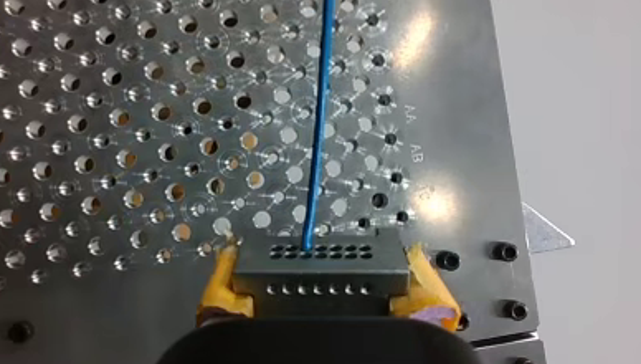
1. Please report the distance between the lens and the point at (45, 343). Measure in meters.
0.237 m
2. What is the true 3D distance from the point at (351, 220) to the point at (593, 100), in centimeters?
15.9 cm
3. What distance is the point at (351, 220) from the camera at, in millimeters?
251 mm
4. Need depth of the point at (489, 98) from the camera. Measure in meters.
0.258 m
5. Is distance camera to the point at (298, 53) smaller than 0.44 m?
yes
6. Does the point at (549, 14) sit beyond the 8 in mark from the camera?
yes
